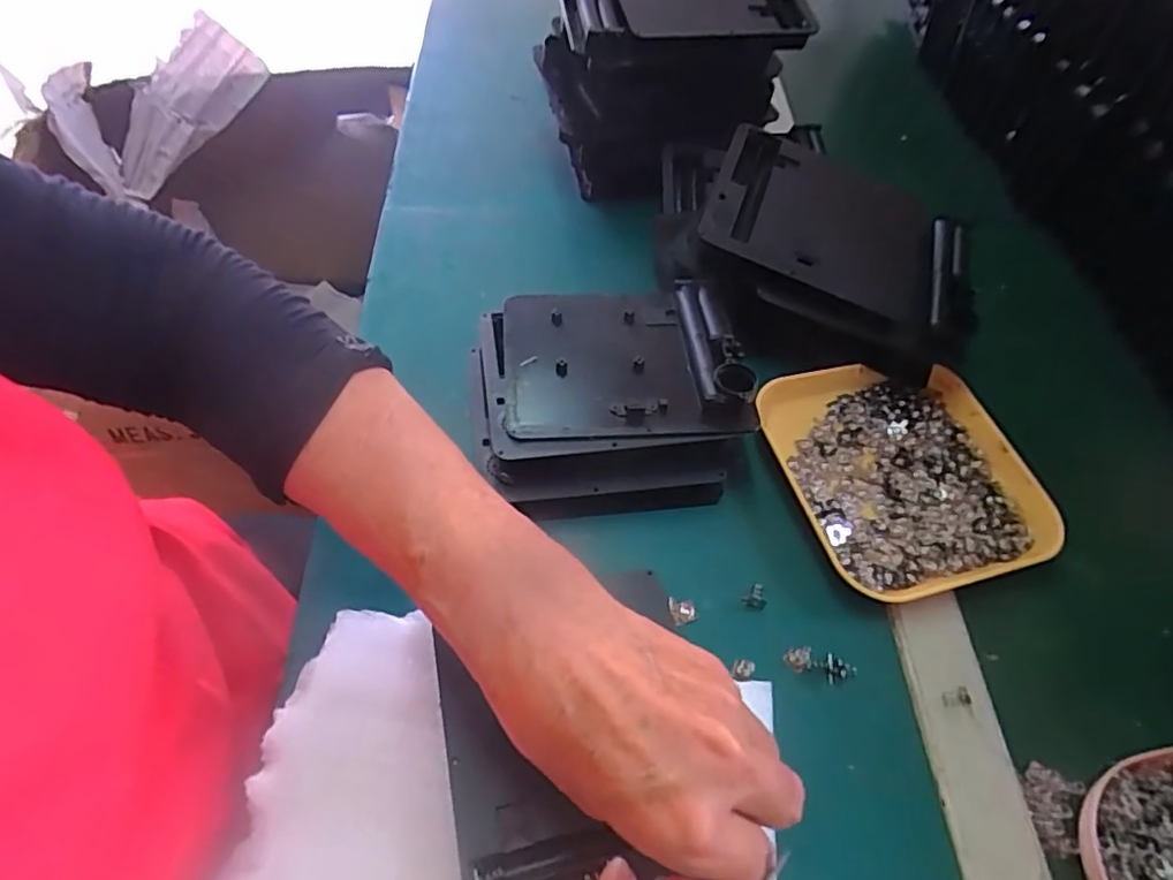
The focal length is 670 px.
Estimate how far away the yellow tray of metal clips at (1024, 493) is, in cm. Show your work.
Edge pixels: (843, 365), (955, 590)
Physical span ≈ 14.7 cm
Apparent span = √((955 − 843)² + (590 − 365)²) = 251 px
Depth = focal length × physical span / apparent span = 670 × 14.7 / 251 = 39.2 cm
